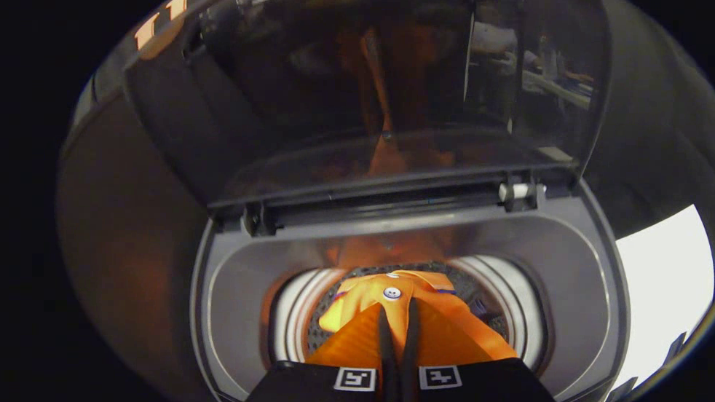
[INFO] more distant: the surface at x=370, y=143 or the surface at x=214, y=193: The surface at x=214, y=193.
[INFO] the surface at x=340, y=176 distance to camera: 17 cm.
[INFO] farther one between the surface at x=466, y=226 and the surface at x=213, y=247: The surface at x=213, y=247.
[INFO] lens-to-surface at x=328, y=147 distance: 15 cm.
